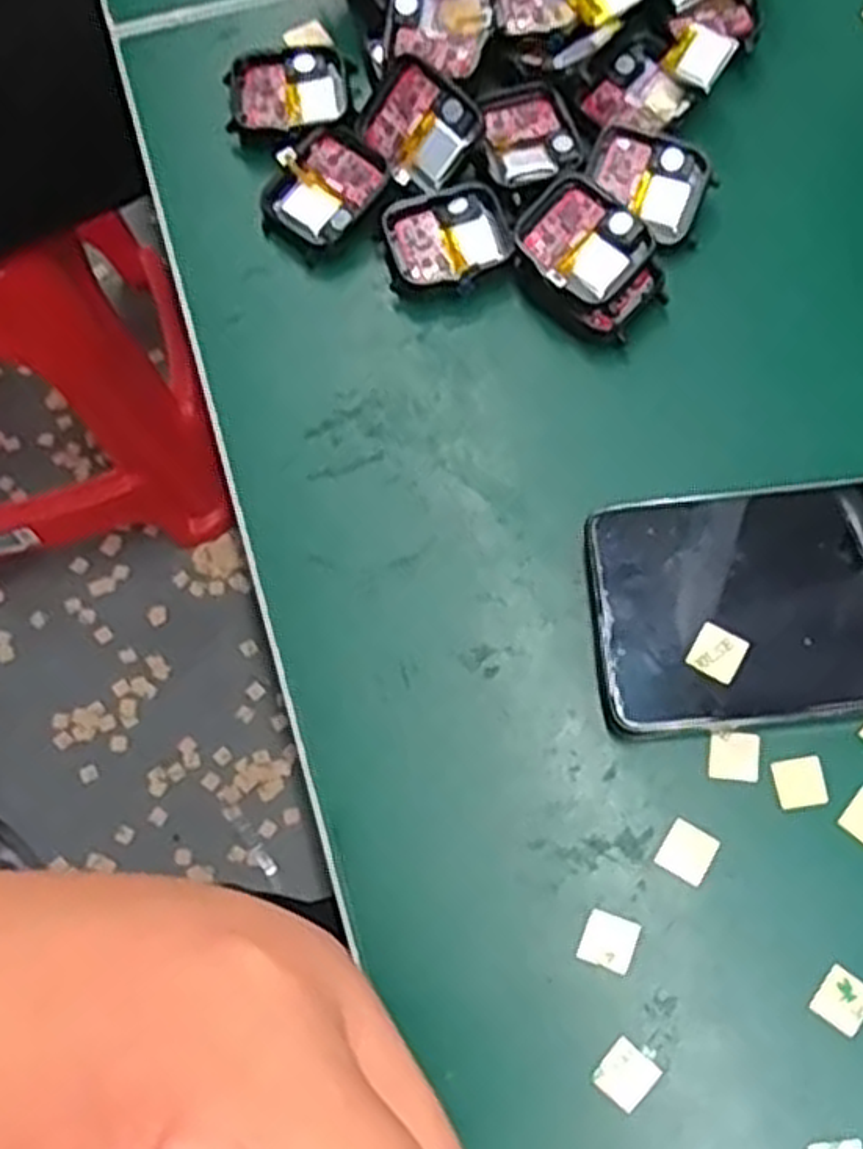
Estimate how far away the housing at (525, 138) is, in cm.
37.5
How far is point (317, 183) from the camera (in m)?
0.361
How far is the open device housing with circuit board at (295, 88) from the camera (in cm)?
38.0
